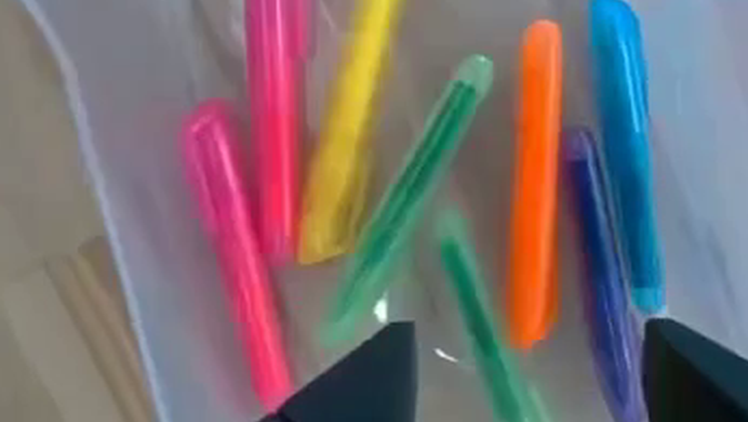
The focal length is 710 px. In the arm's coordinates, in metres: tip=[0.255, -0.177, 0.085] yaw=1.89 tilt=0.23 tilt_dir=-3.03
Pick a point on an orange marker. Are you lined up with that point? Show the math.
Orange marker: pixel (532, 278)
Going straight down, the gripper lands at: (491, 250)
Error right in the picture ≈ 0.011 m
Error up in the picture ≈ -0.007 m
Picture right, in the arm's axes = (cos(yaw), sin(yaw)) = (cos(1.89), sin(1.89)) = (-0.314, 0.949)
Picture up, in the arm's axes = (-sin(yaw), cos(yaw)) = (-0.949, -0.314)
Move = error right * picture right + error up * picture up = 0.011 * (-0.314, 0.949) + (-0.007) * (-0.949, -0.314) = (0.003, 0.013) m
Target = tip + move = (0.255, -0.177) + (0.003, 0.013) = (0.258, -0.164) m
Distance to move = sqrt(0.003^2 + 0.013^2) = 0.013 m
Lined up (within 0.02 m)? 0.013 < 0.02, so yes
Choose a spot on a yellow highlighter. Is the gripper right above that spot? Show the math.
Yellow highlighter: pixel (340, 165)
Going straight down, the gripper lands at: (491, 250)
Error right in the picture ≈ -0.041 m
Error up in the picture ≈ 0.025 m
Picture right, in the arm's axes = (cos(yaw), sin(yaw)) = (cos(1.89), sin(1.89)) = (-0.314, 0.949)
Picture up, in the arm's axes = (-sin(yaw), cos(yaw)) = (-0.949, -0.314)
Move = error right * picture right + error up * picture up = -0.041 * (-0.314, 0.949) + 0.025 * (-0.949, -0.314) = (-0.011, -0.047) m
Target = tip + move = (0.255, -0.177) + (-0.011, -0.047) = (0.244, -0.224) m
Distance to move = sqrt((-0.011)^2 + (-0.047)^2) = 0.048 m
Lined up (within 0.02 m)? 0.048 >= 0.02, so no
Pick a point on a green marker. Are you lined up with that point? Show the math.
Green marker: pixel (383, 239)
Going straight down, the gripper lands at: (491, 250)
Error right in the picture ≈ -0.030 m
Error up in the picture ≈ 0.004 m
Picture right, in the arm's axes = (cos(yaw), sin(yaw)) = (cos(1.89), sin(1.89)) = (-0.314, 0.949)
Picture up, in the arm's axes = (-sin(yaw), cos(yaw)) = (-0.949, -0.314)
Move = error right * picture right + error up * picture up = -0.030 * (-0.314, 0.949) + 0.004 * (-0.949, -0.314) = (0.006, -0.030) m
Target = tip + move = (0.255, -0.177) + (0.006, -0.030) = (0.261, -0.207) m
Distance to move = sqrt(0.006^2 + (-0.030)^2) = 0.031 m
Lined up (within 0.02 m)? 0.031 >= 0.02, so no
